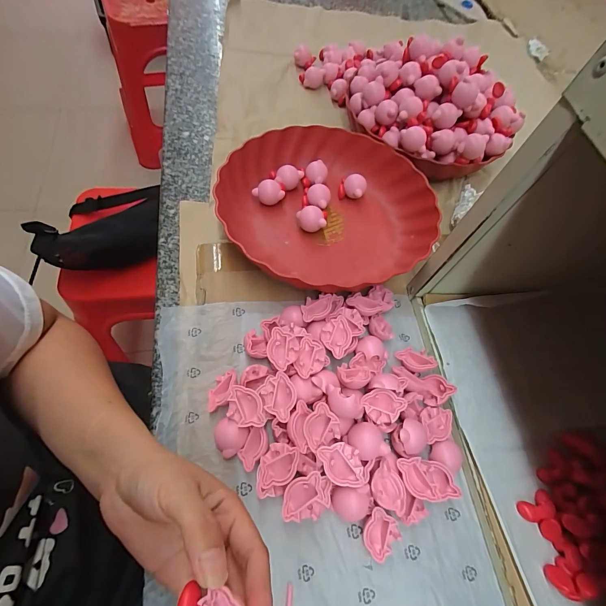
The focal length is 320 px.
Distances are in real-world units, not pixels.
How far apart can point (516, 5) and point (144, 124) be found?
1433 mm

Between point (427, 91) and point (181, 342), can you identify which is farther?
point (427, 91)

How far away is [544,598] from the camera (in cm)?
23.5

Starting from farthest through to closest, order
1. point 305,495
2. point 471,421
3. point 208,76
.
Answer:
point 208,76, point 471,421, point 305,495

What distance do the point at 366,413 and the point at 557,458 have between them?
0.173 m

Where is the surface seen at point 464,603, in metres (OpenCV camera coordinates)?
(0.118, 0.220, 0.237)

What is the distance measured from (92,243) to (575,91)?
0.634 meters

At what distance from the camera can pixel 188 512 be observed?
171mm

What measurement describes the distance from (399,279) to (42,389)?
0.348 metres

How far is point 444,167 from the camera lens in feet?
1.401

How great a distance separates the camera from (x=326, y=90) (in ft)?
1.817

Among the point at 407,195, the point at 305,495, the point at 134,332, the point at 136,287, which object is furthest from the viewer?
the point at 134,332

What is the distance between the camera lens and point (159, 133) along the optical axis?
4.611 ft

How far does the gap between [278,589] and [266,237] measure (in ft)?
1.038

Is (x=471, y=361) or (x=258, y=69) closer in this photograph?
(x=471, y=361)

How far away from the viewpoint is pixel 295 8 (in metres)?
0.710

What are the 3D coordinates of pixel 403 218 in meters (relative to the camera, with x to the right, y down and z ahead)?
(0.127, -0.106, 0.406)

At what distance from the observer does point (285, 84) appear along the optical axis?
21.48 inches

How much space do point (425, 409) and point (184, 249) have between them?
0.978 ft

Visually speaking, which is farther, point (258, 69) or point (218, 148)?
point (258, 69)

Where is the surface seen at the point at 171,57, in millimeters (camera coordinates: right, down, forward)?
(-214, -399, 528)

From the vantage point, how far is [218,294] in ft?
1.104

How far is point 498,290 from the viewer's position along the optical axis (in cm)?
34.8
